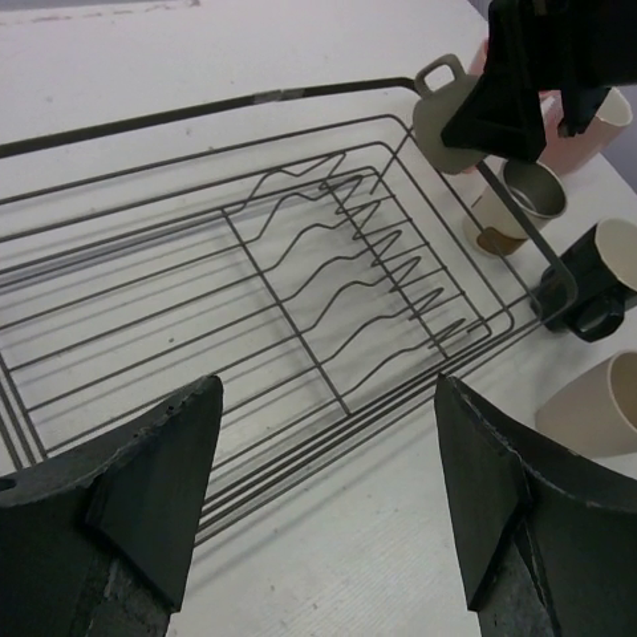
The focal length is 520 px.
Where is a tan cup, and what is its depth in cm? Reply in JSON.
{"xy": [596, 417], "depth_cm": 41.8}
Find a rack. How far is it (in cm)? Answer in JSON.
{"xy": [292, 264], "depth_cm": 46.5}
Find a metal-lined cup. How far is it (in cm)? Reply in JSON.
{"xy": [493, 228], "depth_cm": 53.3}
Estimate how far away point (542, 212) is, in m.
0.548
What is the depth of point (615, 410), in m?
0.398
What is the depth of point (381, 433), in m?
0.425
